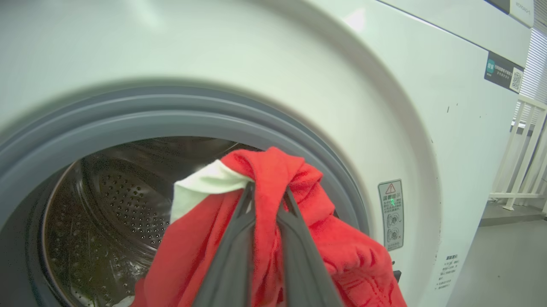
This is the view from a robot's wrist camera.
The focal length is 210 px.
In this image, the depth of pixel (480, 162) is roughly 17.7 centimetres.
In this image, the depth of pixel (274, 67) is roughly 13.0 centimetres.
In this image, the depth of pixel (377, 161) is roughly 16.7 centimetres.
In this image, the depth of pixel (402, 205) is roughly 18.6 centimetres.
In this image, the depth of pixel (400, 230) is roughly 19.6 centimetres.
